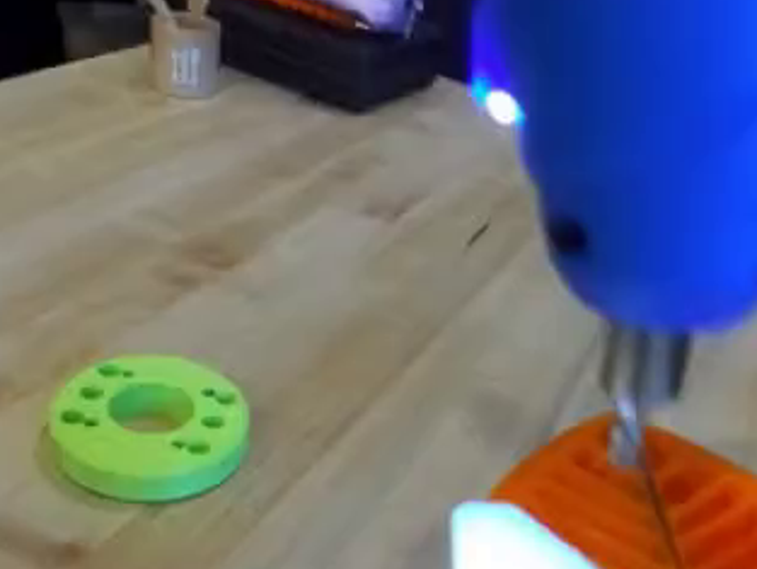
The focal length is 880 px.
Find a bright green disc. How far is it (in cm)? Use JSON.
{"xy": [148, 417], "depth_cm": 42.9}
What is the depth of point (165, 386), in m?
0.43
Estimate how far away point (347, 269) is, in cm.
59.4
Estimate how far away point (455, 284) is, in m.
0.61
